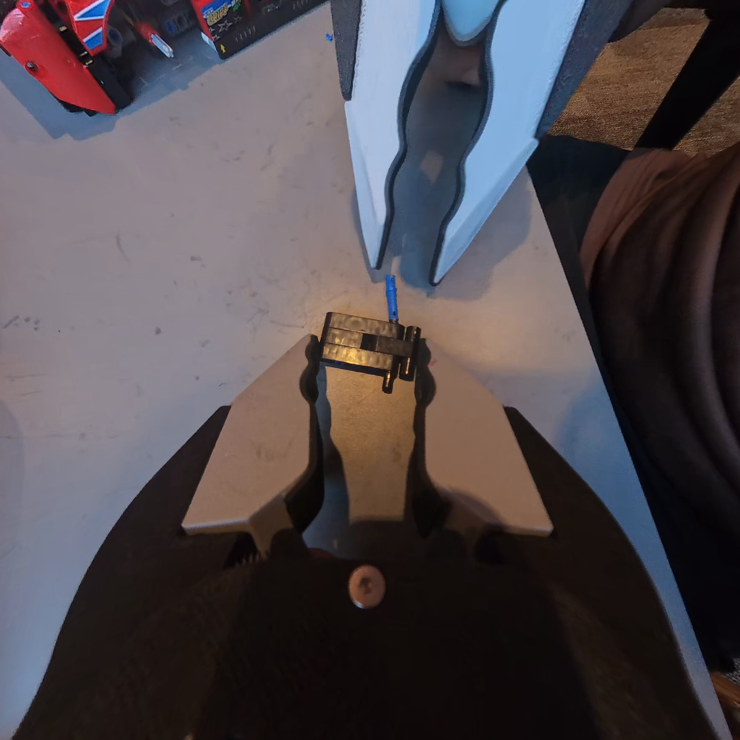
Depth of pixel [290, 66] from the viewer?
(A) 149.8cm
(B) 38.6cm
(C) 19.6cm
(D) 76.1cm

(C) 19.6cm

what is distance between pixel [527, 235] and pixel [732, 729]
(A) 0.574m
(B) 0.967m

(B) 0.967m

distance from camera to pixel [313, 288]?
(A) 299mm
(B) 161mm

(B) 161mm

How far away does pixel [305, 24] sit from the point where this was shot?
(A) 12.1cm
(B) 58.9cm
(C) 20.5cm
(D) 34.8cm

(C) 20.5cm

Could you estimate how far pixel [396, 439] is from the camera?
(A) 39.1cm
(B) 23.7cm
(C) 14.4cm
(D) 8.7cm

(C) 14.4cm

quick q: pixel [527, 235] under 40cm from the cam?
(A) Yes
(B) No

(A) Yes

